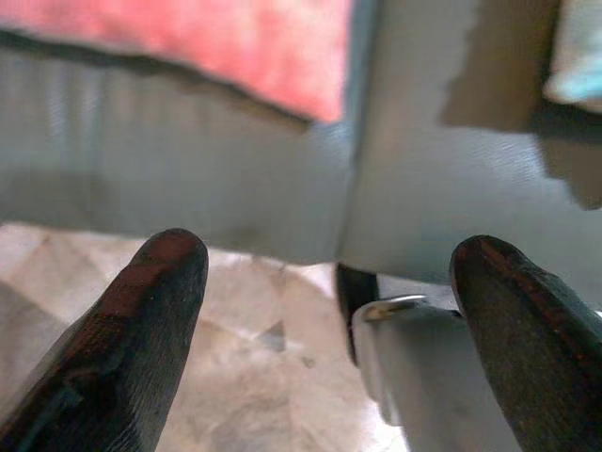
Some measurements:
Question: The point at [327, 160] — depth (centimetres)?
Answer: 21.6 cm

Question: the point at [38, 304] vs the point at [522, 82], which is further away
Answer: the point at [38, 304]

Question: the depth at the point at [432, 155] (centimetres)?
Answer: 21.4 cm

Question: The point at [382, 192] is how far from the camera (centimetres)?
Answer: 22.1 cm

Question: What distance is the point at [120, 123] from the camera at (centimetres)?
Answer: 21.7 cm

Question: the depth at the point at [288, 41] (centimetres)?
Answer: 16.3 cm

